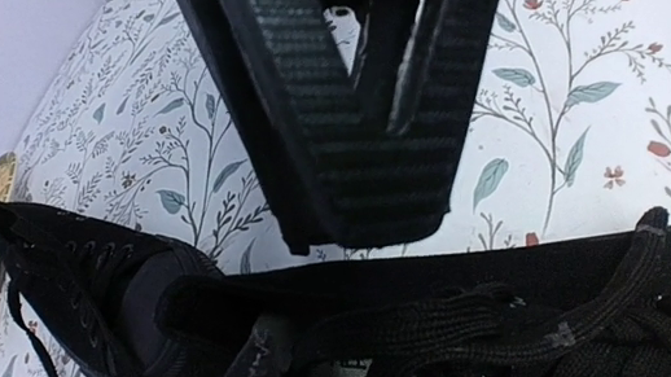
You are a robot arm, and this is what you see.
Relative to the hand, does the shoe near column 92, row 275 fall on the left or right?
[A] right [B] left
B
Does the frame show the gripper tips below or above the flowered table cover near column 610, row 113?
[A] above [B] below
B
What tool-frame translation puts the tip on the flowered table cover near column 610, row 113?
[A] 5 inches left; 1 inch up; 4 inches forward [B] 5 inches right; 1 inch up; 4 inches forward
B
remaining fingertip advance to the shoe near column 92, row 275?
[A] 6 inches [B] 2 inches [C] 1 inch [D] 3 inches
D
